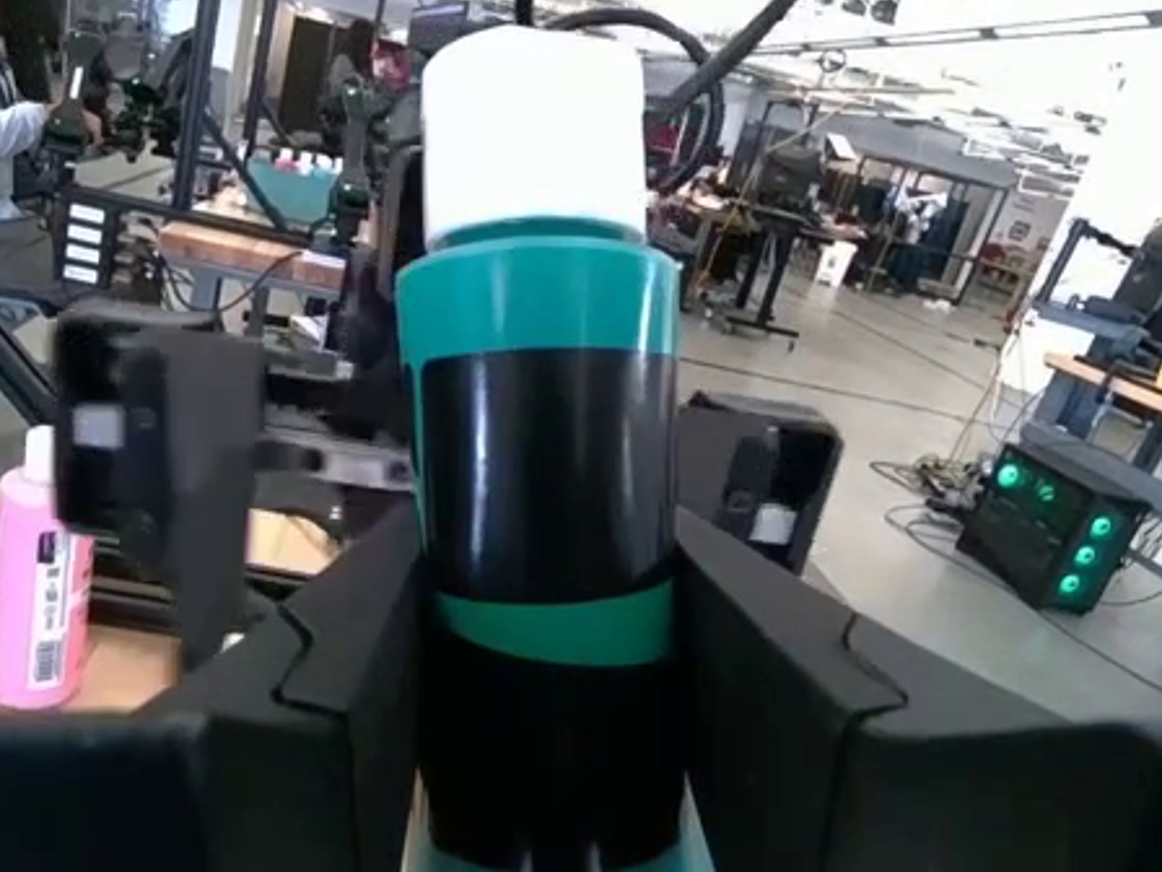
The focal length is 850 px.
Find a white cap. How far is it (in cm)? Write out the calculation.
Pixel: (533, 94)
Endpoints: (425, 137), (642, 131)
Size in the image = √((642 - 425)² + (137 - 131)²) = 217 px
True size ≈ 2.4 cm
Distance from the camera = focal length × true size / size in the image = 850 × 2.4 / 217 = 9.4 cm
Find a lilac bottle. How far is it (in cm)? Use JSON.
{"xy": [42, 556], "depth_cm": 44.3}
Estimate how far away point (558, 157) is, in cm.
8.8
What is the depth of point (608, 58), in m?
0.091
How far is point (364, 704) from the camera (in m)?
0.065
